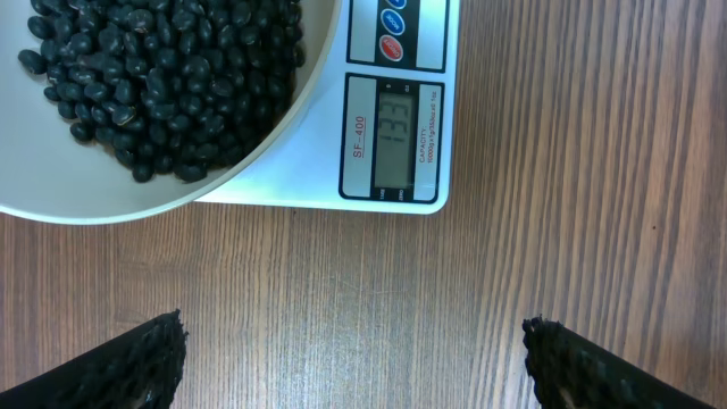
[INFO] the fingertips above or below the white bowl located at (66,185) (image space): Below.
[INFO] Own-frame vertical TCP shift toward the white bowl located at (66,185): Up.
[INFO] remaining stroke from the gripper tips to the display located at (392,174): 119 millimetres.
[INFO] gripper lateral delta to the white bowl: Left by 117 millimetres.
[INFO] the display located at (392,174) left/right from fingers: Right by 16 millimetres.
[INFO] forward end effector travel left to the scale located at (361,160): 120 millimetres.
